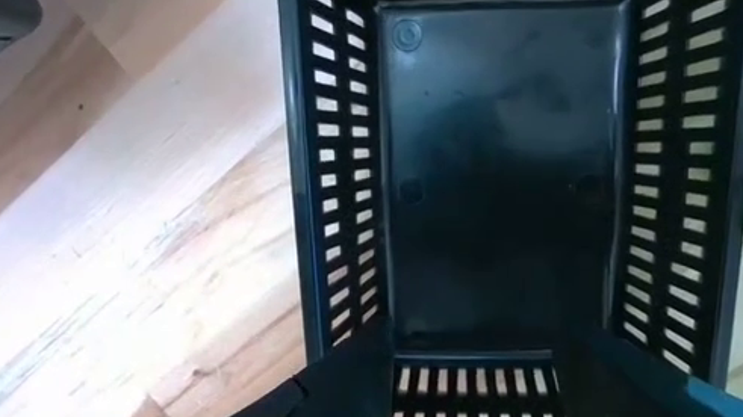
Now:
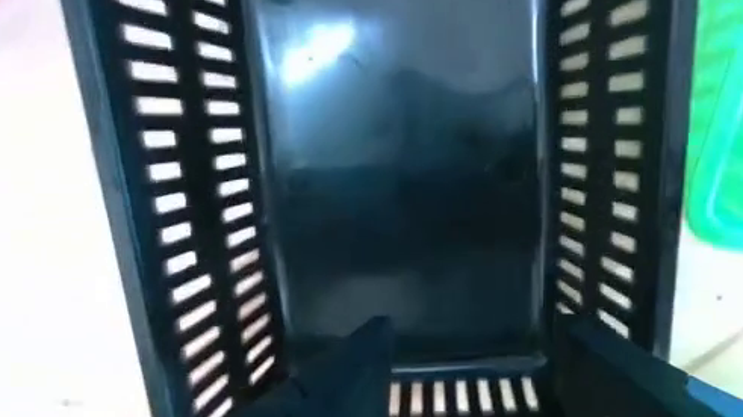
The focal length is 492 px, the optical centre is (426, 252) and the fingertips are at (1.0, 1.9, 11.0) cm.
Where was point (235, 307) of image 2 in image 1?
[359, 294]
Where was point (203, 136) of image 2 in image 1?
[349, 154]
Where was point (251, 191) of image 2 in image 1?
[373, 199]
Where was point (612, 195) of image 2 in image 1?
[683, 212]
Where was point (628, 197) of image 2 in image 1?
[699, 213]
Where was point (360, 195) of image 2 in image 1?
[460, 204]
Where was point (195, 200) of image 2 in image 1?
[342, 204]
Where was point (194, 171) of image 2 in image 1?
[342, 182]
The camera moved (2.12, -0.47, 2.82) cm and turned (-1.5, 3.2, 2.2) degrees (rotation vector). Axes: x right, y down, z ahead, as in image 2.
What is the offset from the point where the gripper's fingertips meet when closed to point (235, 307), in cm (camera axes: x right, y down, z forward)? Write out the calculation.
Match in image 1: (359, 294)
Lens distortion: small
Corrected for the turn = (359, 294) rotated by (1.5, -3.2, -2.2) degrees = (332, 284)
Shift in x = 332 - 235 = 97 px
Pixels from centre = 332 - 426 = -94 px
Depth = (focal length · move right - pixels from centre · move ahead) / shift = (492 · 2.12 - (-94) · 2.82) / 97 = (1043.04 - (-265.08)) / 97 = 1308.12 / 97 = 13.5 cm
Right of the camera = (x - centre x) · depth / focal length = (235 - 426) · 13.5 / 492 = -5.2 cm
Down from the camera = (y - centre y) · depth / focal length = (307 - 252) · 13.5 / 492 = 1.5 cm
Offset = (right, down, depth) - fingertips = (-5.2, 1.5, 13.5) - (1.0, 1.9, 11.0) = (-6.2, -0.4, 2.5) cm
Would closing now pinch that exact spot? no
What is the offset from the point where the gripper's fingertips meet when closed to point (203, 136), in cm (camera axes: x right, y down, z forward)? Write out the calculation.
Match in image 1: (349, 154)
Lens distortion: small
Corrected for the turn = (349, 154) rotated by (1.5, -3.2, -2.2) degrees = (316, 143)
Shift in x = 316 - 203 = 113 px
Pixels from centre = 316 - 426 = -110 px
Depth = (focal length · move right - pixels from centre · move ahead) / shift = (492 · 2.12 - (-110) · 2.82) / 113 = (1043.04 - (-310.2)) / 113 = 1353.24 / 113 = 12.0 cm
Right of the camera = (x - centre x) · depth / focal length = (203 - 426) · 12.0 / 492 = -5.4 cm
Down from the camera = (y - centre y) · depth / focal length = (136 - 252) · 12.0 / 492 = -2.8 cm
Offset = (right, down, depth) - fingertips = (-5.4, -2.8, 12.0) - (1.0, 1.9, 11.0) = (-6.4, -4.7, 1.0) cm
Would closing now pinch that exact spot? no
